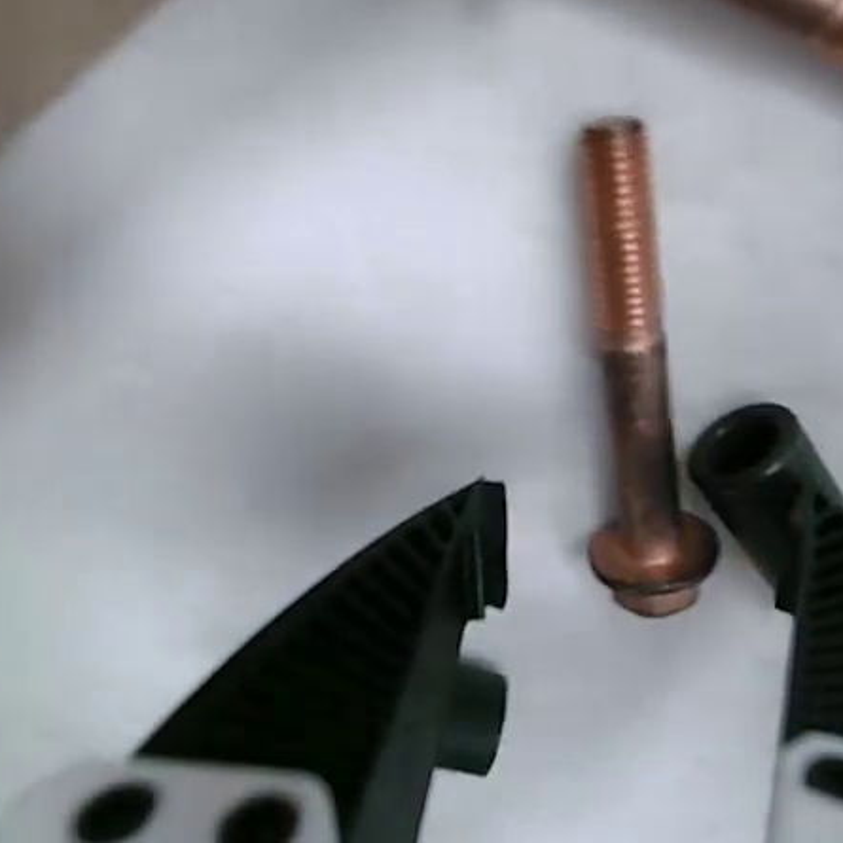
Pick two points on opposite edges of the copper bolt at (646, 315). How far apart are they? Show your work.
Real size ≈ 7.6 cm
Opposite edges: (641, 123), (654, 617)
Size in pixels = √((654 − 641)² + (617 − 123)²) = 494 px
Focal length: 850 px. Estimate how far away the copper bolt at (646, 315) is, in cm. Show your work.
Depth = focal length × real size ÷ size in pixels = 850 × 7.6 ÷ 494 = 13.1 cm
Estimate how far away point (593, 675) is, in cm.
16.3
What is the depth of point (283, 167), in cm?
11.7
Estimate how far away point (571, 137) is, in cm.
11.6
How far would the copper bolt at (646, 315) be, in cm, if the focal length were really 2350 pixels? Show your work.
Depth = focal length × real size ÷ size in pixels = 2350 × 7.6 ÷ 494 = 36.2 cm
